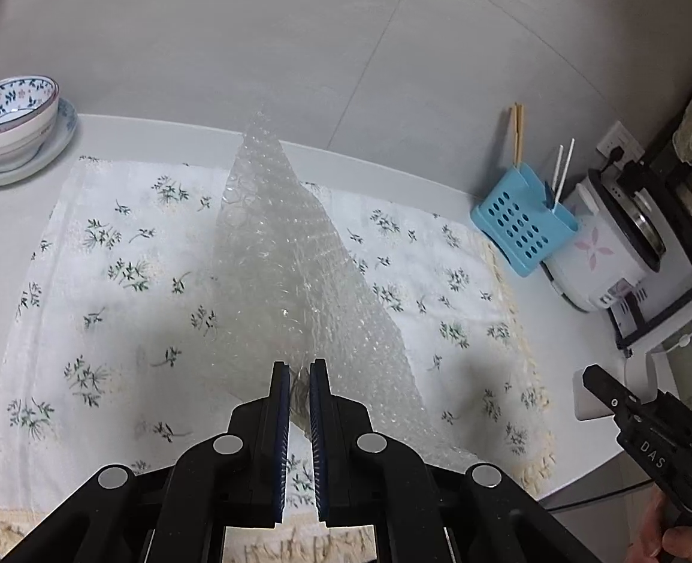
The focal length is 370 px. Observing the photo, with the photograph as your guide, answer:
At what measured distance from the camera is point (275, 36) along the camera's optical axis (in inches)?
15.26

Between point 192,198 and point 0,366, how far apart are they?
0.908 ft

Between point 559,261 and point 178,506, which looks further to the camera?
point 559,261

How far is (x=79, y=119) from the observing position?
0.39m

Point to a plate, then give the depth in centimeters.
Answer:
(62, 133), 32.9 centimeters

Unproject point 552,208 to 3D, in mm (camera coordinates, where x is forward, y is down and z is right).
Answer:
(515, -114, 333)

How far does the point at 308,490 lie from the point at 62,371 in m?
0.23

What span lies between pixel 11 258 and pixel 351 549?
1.406ft

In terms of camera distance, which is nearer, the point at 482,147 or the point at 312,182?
the point at 312,182

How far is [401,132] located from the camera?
552 mm

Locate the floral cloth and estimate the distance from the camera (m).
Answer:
(109,277), 0.296 m

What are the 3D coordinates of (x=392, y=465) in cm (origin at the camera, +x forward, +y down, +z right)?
(6.8, 3.7, 1.0)

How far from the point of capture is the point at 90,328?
10.38 inches

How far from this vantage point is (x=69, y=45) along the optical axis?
30.5 cm

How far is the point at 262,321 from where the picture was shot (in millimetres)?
128

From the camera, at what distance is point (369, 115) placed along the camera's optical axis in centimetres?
51.8

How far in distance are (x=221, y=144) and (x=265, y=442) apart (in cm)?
48.7

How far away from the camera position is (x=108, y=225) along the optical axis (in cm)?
32.4

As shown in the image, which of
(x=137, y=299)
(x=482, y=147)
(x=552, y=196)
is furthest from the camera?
(x=482, y=147)
